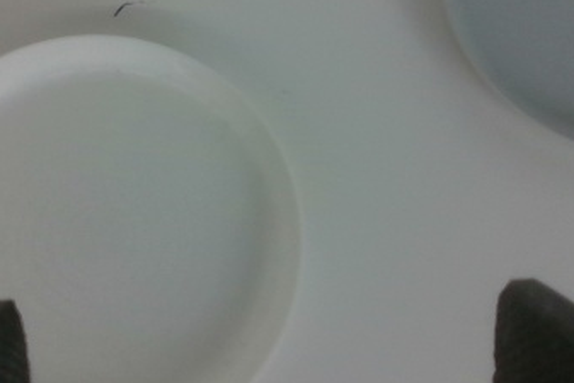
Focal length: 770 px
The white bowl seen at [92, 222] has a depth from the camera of 35.8 centimeters.
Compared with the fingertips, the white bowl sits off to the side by 7.3 centimeters to the left.
